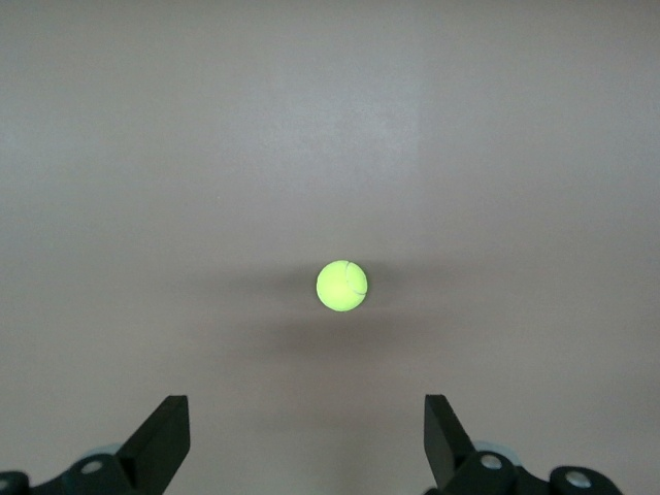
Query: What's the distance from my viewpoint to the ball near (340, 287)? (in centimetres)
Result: 48.6 centimeters
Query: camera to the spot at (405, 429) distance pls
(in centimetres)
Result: 58.7 centimeters
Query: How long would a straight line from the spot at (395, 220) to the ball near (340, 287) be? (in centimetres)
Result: 12.2 centimeters
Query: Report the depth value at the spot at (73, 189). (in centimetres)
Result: 53.4 centimeters
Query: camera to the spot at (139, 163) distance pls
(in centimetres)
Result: 52.6 centimeters
